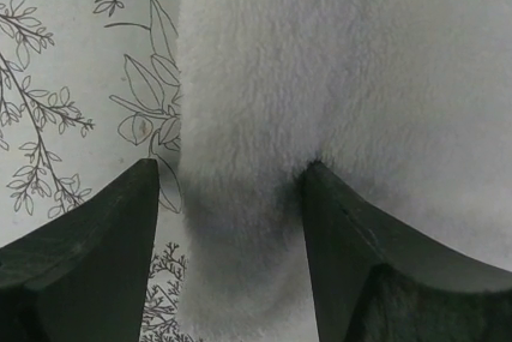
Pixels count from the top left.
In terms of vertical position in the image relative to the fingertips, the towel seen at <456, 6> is further up.
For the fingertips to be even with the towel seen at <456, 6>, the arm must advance 2 centimeters.
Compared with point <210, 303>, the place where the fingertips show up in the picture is higher.
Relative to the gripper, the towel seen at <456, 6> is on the right.
